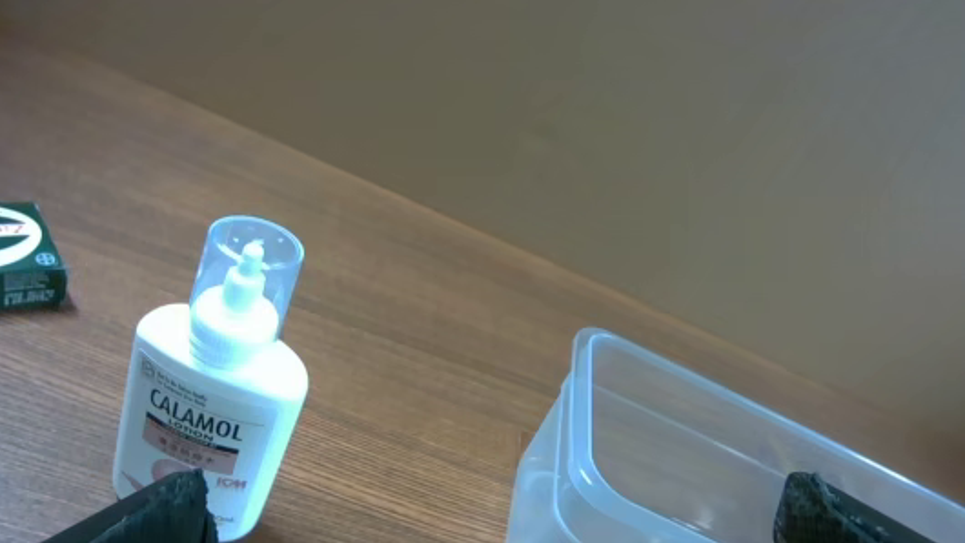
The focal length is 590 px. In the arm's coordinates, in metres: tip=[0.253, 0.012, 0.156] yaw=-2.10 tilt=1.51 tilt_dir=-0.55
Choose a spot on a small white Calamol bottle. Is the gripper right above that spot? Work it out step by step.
Small white Calamol bottle: at (217, 379)
Going straight down, the gripper lands: below the image
Error right in the image ~ -0.064 m
Error up in the image ~ 0.088 m
Image right, in the arm's axes = (cos(yaw), sin(yaw)) = (cos(-2.10), sin(-2.10)) = (-0.505, -0.863)
Image up, in the arm's axes = (-sin(yaw), cos(yaw)) = (0.863, -0.505)
Move = error right * image right + error up * image up = -0.064 * (-0.505, -0.863) + 0.088 * (0.863, -0.505) = (0.108, 0.011) m
New position = tip + move = (0.253, 0.012) + (0.108, 0.011) = (0.361, 0.023) m
Length of the move = sqrt(0.108**2 + 0.011**2) = 0.109 m
Lined up (within 0.02 m)? 0.109 >= 0.02, so no
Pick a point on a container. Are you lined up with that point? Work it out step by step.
Container: at (660, 461)
Going straight down, the gripper lands: below the image
Error right in the image ~ 0.175 m
Error up in the image ~ 0.201 m
Image right, in the arm's axes = (cos(yaw), sin(yaw)) = (cos(-2.10), sin(-2.10)) = (-0.505, -0.863)
Image up, in the arm's axes = (-sin(yaw), cos(yaw)) = (0.863, -0.505)
Move = error right * image right + error up * image up = 0.175 * (-0.505, -0.863) + 0.201 * (0.863, -0.505) = (0.085, -0.253) m
New position = tip + move = (0.253, 0.012) + (0.085, -0.253) = (0.338, -0.241) m
Length of the move = sqrt(0.085**2 + (-0.253)**2) = 0.267 m
Lined up (within 0.02 m)? 0.267 >= 0.02, so no
